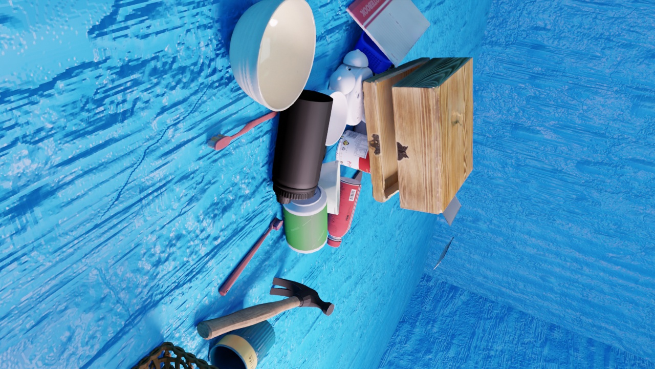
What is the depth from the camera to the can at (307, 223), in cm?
94.5
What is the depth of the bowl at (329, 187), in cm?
100.6
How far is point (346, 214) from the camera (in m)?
1.159
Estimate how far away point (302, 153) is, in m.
0.780
